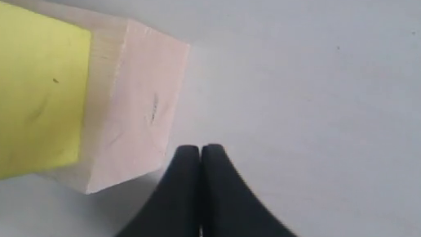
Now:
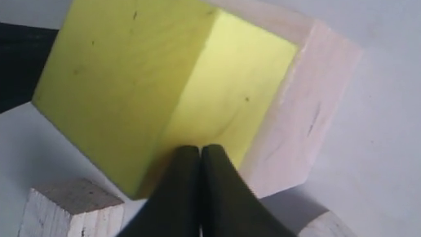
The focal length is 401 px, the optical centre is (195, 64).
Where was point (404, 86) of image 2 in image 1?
[228, 71]
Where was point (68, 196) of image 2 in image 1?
out of view
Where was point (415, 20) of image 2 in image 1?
[231, 15]
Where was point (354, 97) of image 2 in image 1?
[192, 86]
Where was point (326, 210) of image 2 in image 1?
hidden
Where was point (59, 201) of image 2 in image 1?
out of view
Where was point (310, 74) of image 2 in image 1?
[138, 68]
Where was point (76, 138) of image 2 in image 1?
out of view
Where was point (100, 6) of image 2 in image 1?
out of view
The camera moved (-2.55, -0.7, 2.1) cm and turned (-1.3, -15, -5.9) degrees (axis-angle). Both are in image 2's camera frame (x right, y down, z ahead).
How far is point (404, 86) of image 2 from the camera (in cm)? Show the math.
Same point in image 1: (228, 71)
Lens distortion: small
With the camera's turn undone = (228, 71) rotated by (1.3, 15, 5.9) degrees = (338, 71)
Shift in x = 338 - 404 = -66 px
Pixels from centre = 338 - 195 = 143 px
Depth = (focal length · move right - pixels from centre · move ahead) / shift = (401 · (-2.55) - 143 · 2.1) / (-66) = (-1022.55 - 300.3) / (-66) = -1322.85 / (-66) = 20.0 cm
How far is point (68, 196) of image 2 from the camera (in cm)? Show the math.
Same point in image 1: out of view, so can't triangulate
Depth by eye ≈ 28.6 cm
